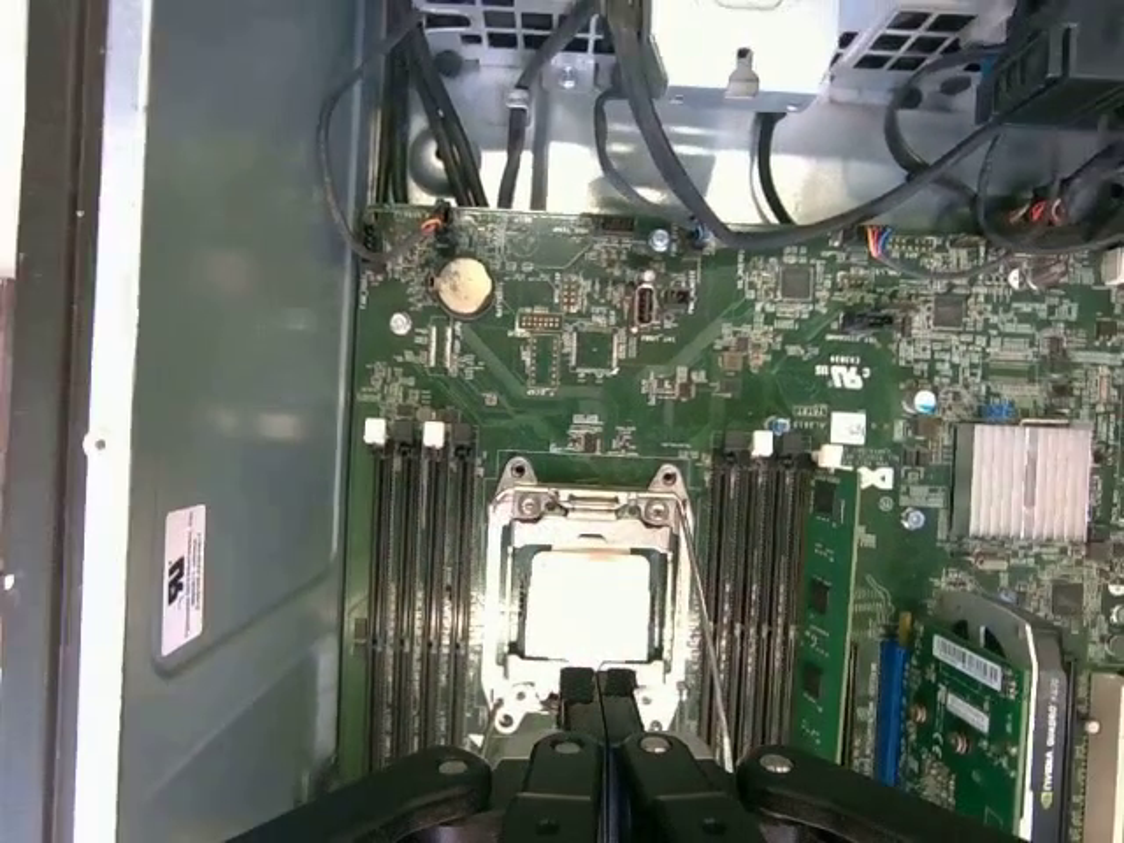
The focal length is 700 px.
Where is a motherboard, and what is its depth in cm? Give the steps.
Location: (805, 469)
Endpoints: (725, 751), (753, 253)
Span in the image = sqrt((753 - 725)**2 + (751 - 253)**2) = 499 px
True span ~ 18.3 cm
Distance from the camera = focal length * true span / span in the image = 700 * 18.3 / 499 = 25.7 cm
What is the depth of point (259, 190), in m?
0.17
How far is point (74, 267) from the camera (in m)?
0.11
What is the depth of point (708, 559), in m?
0.26
